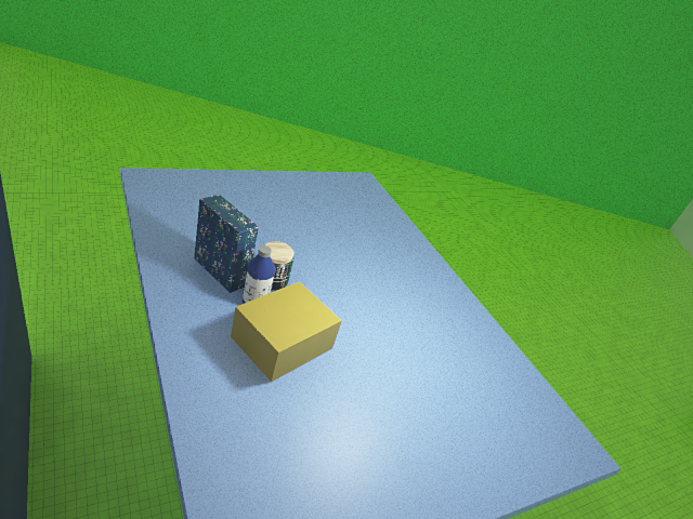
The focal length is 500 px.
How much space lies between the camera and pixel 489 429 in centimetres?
114.8

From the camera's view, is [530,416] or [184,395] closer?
[184,395]

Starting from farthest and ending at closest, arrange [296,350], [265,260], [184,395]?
[265,260] > [296,350] > [184,395]

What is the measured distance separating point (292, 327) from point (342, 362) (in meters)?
0.169

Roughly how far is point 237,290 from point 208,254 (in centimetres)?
11.9

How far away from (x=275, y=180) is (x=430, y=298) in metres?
0.723

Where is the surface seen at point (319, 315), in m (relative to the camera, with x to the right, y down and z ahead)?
(-0.061, 0.129, 1.165)

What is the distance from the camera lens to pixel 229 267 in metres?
1.256

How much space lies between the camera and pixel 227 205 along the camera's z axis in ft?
4.123

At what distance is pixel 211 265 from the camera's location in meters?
1.309

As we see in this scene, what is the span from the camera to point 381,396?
3.763 ft

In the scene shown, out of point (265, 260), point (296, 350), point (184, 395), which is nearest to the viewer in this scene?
point (184, 395)

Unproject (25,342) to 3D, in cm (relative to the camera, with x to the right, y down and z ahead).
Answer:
(-114.6, 29.6, 180.0)

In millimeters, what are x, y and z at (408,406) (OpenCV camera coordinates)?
(141, 333, 1144)

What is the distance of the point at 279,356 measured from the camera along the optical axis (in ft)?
3.471

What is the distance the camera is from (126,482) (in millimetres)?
1684

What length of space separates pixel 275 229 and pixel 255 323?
20.77 inches

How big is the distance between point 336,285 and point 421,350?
0.301 meters

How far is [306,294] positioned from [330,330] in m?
0.111

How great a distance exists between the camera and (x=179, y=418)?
0.977 meters

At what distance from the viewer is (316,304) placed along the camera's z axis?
1.192 m

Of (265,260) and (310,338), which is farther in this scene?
(265,260)

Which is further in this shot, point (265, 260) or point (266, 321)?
point (265, 260)
